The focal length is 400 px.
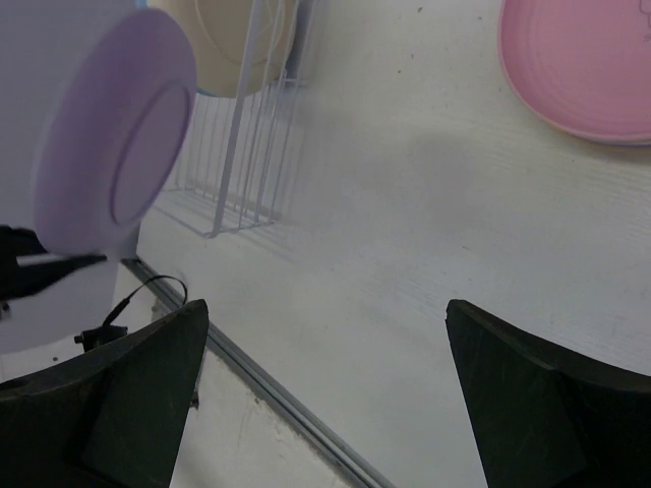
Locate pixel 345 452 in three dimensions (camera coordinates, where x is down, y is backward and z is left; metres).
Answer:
(0.248, -0.478, -0.018)

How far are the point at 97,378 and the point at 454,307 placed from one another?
0.360 ft

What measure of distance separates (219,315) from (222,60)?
393 millimetres

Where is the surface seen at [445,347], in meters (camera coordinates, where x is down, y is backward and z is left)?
(0.099, -0.394, -0.113)

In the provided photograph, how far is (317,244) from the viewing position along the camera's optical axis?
51.1 centimetres

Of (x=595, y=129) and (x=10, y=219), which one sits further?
(x=10, y=219)

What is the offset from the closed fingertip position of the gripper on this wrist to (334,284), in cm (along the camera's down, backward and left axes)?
(2.3, -34.4, -0.6)

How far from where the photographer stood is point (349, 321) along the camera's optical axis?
0.476 m

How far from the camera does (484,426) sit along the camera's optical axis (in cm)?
11.3

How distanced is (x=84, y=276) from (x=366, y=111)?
29.45 inches

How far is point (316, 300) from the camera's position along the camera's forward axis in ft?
1.679

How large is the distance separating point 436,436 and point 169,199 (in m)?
0.629

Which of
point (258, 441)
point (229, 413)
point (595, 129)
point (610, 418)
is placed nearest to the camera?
point (610, 418)

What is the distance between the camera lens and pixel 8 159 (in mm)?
705

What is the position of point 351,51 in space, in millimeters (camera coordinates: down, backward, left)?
(-234, -477, -25)

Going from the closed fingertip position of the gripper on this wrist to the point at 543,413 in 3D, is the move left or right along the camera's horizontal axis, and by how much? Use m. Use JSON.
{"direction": "right", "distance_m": 0.046}

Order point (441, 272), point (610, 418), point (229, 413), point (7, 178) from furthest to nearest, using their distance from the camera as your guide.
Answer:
point (7, 178) > point (229, 413) > point (441, 272) > point (610, 418)

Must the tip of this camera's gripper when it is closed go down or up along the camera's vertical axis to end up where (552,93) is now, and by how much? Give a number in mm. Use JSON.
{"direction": "up", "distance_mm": 141}

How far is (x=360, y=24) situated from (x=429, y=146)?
0.600ft

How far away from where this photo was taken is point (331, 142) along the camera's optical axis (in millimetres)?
497

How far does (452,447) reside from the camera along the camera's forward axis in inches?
15.30

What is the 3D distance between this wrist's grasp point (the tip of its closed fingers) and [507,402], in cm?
6.9

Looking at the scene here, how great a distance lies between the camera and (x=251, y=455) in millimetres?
591

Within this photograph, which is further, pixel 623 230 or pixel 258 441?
pixel 258 441

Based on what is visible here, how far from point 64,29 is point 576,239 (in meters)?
0.846

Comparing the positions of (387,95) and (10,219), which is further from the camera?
(10,219)

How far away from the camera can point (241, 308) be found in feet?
2.028
